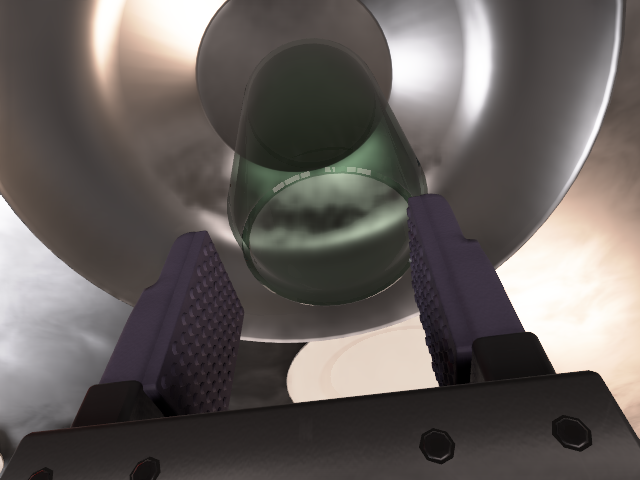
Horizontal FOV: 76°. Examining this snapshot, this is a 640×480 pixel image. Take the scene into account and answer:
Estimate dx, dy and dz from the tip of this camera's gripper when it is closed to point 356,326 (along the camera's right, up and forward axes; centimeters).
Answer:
(2.4, -4.8, 12.8)

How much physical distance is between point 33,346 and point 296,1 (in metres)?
0.38

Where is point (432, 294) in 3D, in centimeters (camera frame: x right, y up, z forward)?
(2.6, -1.2, 9.4)

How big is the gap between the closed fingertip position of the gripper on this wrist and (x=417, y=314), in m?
0.14

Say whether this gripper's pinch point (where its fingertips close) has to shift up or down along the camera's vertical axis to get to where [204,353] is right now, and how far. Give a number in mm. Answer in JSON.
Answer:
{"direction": "down", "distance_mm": 23}

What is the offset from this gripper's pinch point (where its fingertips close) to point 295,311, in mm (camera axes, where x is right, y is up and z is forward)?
(-15, -40, 136)

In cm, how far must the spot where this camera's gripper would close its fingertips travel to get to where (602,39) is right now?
14.1

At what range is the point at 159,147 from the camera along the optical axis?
241 mm

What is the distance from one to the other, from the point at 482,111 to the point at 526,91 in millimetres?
28

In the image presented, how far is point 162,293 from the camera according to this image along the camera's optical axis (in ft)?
0.34

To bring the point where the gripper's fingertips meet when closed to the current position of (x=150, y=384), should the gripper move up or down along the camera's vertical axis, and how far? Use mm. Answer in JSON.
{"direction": "down", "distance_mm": 23}

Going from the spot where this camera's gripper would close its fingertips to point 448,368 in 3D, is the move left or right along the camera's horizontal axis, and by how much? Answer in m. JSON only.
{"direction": "right", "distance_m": 0.027}

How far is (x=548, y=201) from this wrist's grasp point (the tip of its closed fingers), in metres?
0.14

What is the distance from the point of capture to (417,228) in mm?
105

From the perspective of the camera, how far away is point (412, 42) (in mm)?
223

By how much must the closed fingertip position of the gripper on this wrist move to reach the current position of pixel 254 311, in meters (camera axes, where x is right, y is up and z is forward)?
(-0.041, -0.039, 0.130)

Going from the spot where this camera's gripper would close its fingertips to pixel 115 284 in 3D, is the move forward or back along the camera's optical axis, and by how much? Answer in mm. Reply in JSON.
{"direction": "forward", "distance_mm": 88}

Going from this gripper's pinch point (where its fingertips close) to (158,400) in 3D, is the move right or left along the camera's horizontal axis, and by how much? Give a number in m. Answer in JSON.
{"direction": "left", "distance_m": 0.032}

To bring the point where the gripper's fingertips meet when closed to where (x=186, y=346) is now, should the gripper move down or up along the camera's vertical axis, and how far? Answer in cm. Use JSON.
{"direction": "down", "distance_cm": 1.9}

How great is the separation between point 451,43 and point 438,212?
0.15m
